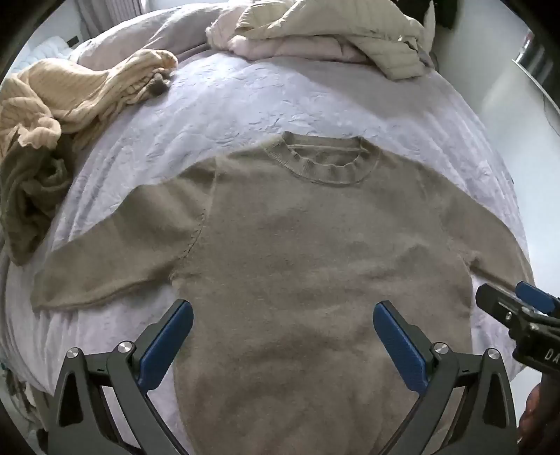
The spot at pixel (367, 83) — depth? (in inches)
approx. 13.5 inches
The spot at pixel (335, 399) is how far from the camera? (in inches)
approx. 6.3 inches
Please verify whether the lens is less than 7 inches from the spot at pixel (133, 143). True or false?
false
